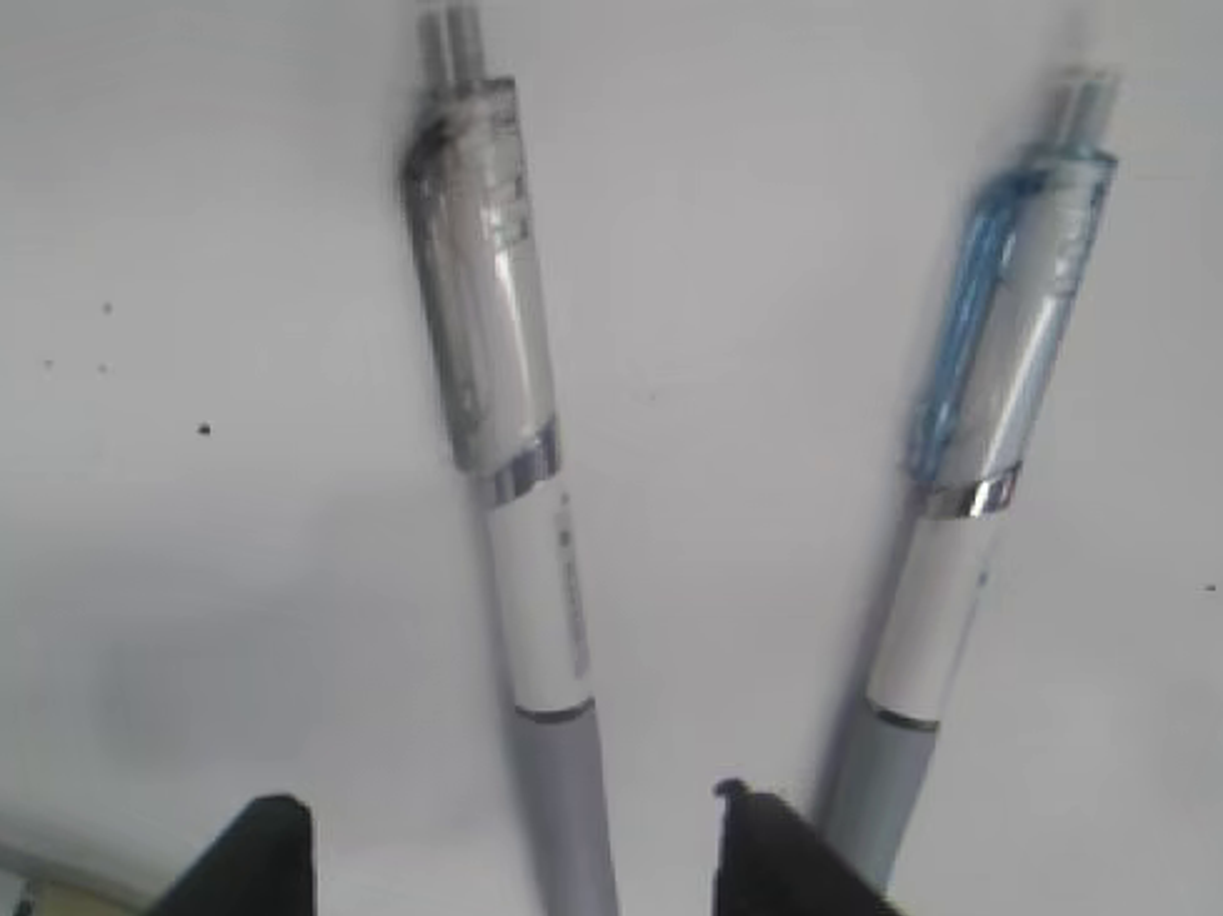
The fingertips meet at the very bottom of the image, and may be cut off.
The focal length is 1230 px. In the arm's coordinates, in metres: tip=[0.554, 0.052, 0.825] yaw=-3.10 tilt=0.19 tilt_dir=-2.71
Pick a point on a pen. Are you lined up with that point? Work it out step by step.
Pen: at (1036, 213)
Where the gripper would land: (442, 658)
Gap right in the picture ≈ 0.081 m
Gap up in the picture ≈ 0.062 m
Picture right, in the arm's axes = (cos(yaw), sin(yaw)) = (cos(-3.10), sin(-3.10)) = (-0.999, -0.042)
Picture up, in the arm's axes = (-sin(yaw), cos(yaw)) = (0.042, -0.999)
Move = gap right · picture right + gap up · picture up = 0.081 · (-0.999, -0.042) + 0.062 · (0.042, -0.999) = (-0.078, -0.065) m
New position = tip + move = (0.554, 0.052) + (-0.078, -0.065) = (0.476, -0.013) m
Distance to move = √((-0.078)² + (-0.065)²) = 0.102 m
Lined up (within 0.02 m)? 0.102 ≥ 0.02, so no
